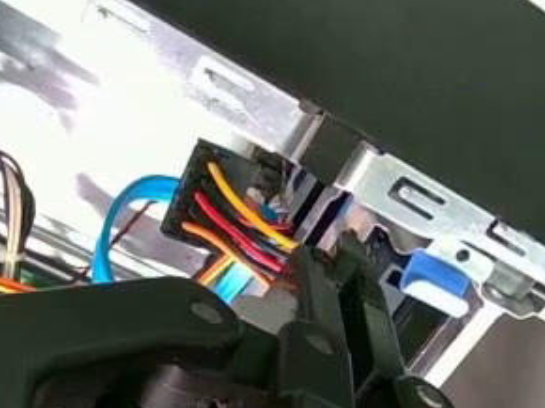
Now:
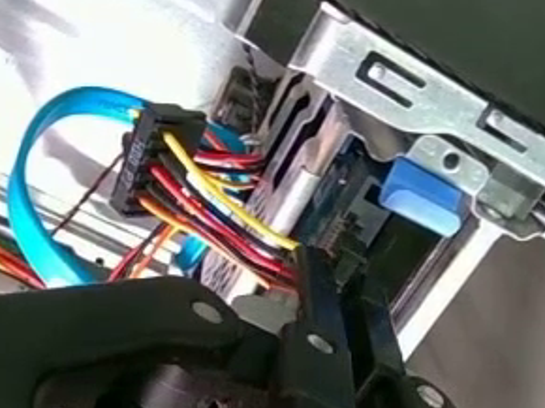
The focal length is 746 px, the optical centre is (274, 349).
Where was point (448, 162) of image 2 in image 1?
[460, 256]
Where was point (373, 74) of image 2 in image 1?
[401, 193]
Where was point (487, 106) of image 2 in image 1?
[495, 219]
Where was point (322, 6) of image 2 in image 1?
[362, 141]
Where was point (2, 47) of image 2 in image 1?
[48, 103]
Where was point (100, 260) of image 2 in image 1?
hidden
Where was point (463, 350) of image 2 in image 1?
[462, 389]
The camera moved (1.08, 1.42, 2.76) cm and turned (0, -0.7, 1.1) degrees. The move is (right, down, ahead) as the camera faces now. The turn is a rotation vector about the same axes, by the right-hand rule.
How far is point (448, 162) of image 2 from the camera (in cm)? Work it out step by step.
Match in image 1: (460, 256)
Lens distortion: small
Without the rotation = (460, 256) rotated by (0, 0.7, -1.1) degrees = (468, 252)
Shift in y = 252 − 162 = 90 px
Pixels from centre = 252 − 349 = -97 px
Depth = (focal length × move down − pixels from centre × move ahead) / shift = (746 × 1.42 − (-97) × 2.76) / 90 = (1059.32 − (-267.72)) / 90 = 1327.04 / 90 = 14.7 cm
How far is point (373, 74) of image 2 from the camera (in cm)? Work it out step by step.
Match in image 1: (401, 193)
Lens distortion: small
Without the rotation = (401, 193) rotated by (0, 0.7, -1.1) degrees = (407, 190)
Shift in y = 190 − 74 = 116 px
Pixels from centre = 190 − 349 = -159 px
Depth = (focal length × move down − pixels from centre × move ahead) / shift = (746 × 1.42 − (-159) × 2.76) / 116 = (1059.32 − (-438.84)) / 116 = 1498.16 / 116 = 12.9 cm
